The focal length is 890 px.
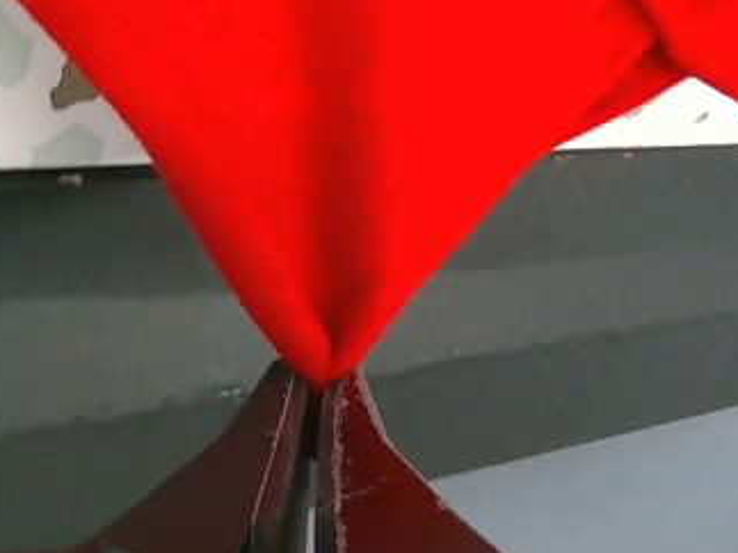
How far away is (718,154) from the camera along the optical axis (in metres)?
0.28

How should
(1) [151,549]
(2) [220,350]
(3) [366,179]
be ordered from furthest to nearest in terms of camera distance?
1. (2) [220,350]
2. (3) [366,179]
3. (1) [151,549]

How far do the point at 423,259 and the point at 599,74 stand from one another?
2.45 inches

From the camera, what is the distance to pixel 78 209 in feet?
0.61

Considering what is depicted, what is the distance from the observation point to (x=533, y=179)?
0.25 metres

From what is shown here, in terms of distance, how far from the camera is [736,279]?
0.32 meters

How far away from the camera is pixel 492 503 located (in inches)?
12.27

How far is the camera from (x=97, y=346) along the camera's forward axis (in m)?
0.20

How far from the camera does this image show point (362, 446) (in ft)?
0.35

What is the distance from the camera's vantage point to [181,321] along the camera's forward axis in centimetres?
21.2

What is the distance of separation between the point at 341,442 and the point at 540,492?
0.761 ft

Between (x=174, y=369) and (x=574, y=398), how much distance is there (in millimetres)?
147

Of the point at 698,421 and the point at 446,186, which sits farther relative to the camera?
the point at 698,421

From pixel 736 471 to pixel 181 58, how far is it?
0.33 meters

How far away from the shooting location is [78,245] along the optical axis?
191 millimetres

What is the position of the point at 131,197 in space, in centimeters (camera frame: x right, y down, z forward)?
(-5.1, -1.7, 19.2)

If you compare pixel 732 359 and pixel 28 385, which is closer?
pixel 28 385

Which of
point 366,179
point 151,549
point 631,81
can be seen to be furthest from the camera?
point 631,81

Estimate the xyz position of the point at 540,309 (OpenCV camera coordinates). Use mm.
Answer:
(52, 10, 273)

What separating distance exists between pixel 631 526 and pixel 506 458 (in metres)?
0.10

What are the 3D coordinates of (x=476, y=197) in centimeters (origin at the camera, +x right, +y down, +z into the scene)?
(2.1, -1.6, 17.8)

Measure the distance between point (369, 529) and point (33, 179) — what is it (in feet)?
0.41

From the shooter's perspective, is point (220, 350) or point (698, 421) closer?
point (220, 350)
